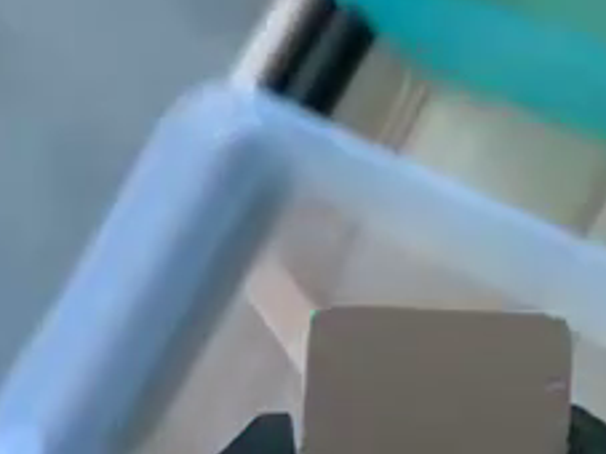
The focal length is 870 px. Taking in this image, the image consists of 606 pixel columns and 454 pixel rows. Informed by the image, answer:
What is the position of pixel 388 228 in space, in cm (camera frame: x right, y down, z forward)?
(2.7, 0.1, 26.8)

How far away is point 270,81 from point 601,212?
116 millimetres

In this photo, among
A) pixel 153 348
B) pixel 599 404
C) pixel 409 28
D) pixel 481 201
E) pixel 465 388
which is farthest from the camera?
pixel 153 348

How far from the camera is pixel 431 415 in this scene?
0.292 feet

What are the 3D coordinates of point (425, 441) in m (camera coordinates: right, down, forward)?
(0.013, 0.023, 0.088)

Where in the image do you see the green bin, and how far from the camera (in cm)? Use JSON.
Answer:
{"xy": [545, 46], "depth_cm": 20.8}

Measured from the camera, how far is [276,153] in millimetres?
261

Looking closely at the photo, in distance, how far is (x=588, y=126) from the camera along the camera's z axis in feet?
0.823

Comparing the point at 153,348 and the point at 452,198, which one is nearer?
the point at 452,198

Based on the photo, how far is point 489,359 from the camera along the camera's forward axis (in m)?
0.090

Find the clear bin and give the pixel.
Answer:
[78,367]

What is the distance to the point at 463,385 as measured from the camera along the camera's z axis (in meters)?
0.089

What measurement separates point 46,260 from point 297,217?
1.215 metres

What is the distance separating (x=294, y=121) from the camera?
0.227m

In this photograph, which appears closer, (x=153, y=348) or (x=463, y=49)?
(x=463, y=49)

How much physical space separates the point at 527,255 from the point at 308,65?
110mm

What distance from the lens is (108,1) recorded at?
1.550 m

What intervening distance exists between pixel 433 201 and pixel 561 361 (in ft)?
0.431

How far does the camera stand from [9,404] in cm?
23.4

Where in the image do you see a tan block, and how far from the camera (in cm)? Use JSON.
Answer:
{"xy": [436, 439], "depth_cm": 8.8}
